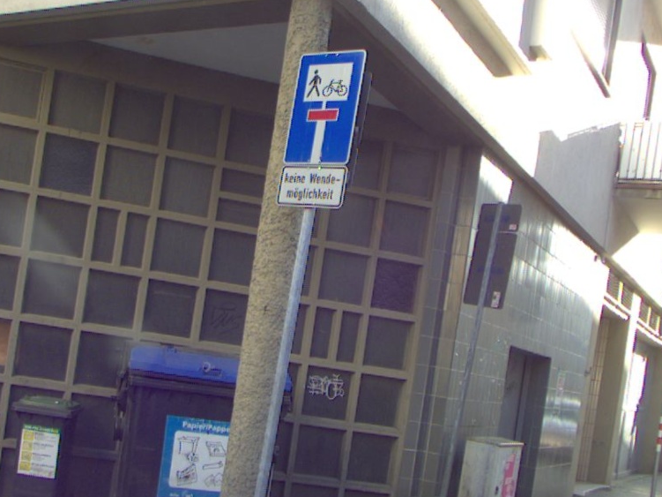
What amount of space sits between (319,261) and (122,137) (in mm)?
1968

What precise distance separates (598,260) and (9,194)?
8938 mm

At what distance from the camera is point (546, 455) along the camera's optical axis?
1149 cm

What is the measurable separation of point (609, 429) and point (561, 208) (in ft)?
23.1

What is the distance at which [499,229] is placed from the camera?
7.74 m

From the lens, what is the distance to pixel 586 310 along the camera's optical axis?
41.9 ft

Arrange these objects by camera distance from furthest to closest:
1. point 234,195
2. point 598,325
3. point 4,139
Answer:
point 598,325
point 234,195
point 4,139

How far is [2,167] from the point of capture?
275 inches

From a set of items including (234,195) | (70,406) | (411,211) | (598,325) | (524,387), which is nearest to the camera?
(70,406)

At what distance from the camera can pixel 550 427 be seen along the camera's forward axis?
11.6 m

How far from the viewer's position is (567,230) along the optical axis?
37.1 feet

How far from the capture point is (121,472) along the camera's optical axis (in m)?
6.34

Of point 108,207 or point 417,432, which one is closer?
point 108,207

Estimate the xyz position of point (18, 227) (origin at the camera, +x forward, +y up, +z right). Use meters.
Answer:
(6.97, 0.18, -2.57)

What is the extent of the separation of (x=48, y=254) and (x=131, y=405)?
1687 mm

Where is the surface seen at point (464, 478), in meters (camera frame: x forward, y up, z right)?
(8.14, -2.08, 1.25)

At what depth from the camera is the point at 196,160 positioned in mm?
7443

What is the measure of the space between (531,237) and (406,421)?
302cm

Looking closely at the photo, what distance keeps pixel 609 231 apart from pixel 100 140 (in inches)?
328

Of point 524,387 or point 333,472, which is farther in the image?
point 524,387

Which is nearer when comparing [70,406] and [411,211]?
[70,406]

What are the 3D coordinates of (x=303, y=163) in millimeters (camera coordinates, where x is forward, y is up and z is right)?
(4991, 453, -164)

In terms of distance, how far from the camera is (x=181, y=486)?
613cm
